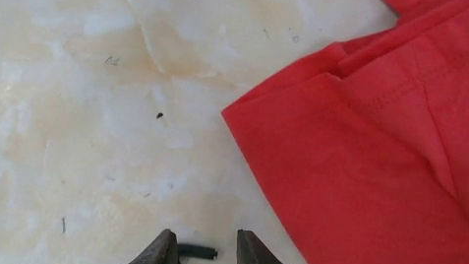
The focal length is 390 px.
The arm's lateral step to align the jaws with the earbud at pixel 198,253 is 6 mm to the left.
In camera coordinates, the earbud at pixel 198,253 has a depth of 190 mm.
